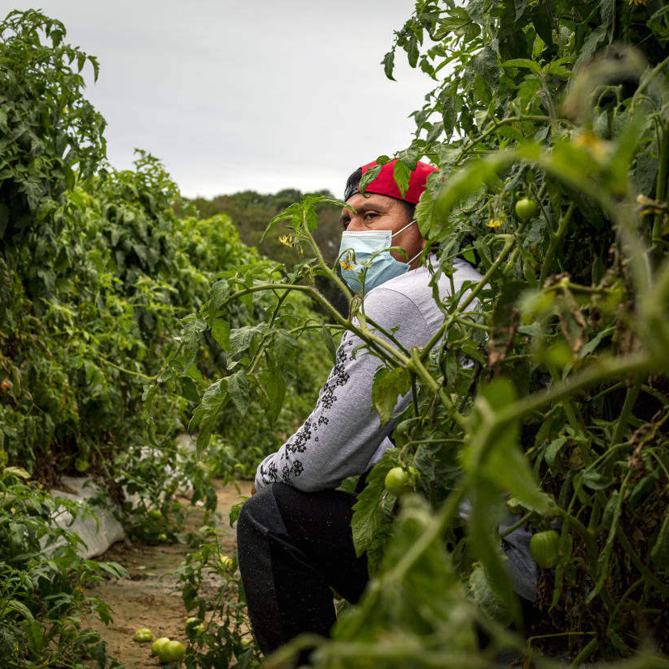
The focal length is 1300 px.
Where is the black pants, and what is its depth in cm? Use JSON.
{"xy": [297, 561], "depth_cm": 238.5}
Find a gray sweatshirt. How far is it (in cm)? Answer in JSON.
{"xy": [355, 414], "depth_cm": 227.1}
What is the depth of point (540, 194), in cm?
171.9
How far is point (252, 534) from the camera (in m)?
2.42
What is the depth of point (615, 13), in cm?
177.1
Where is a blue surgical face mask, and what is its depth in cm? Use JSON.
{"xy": [369, 258], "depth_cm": 247.6}
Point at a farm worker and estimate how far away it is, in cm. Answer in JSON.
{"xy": [345, 431], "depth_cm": 227.6}
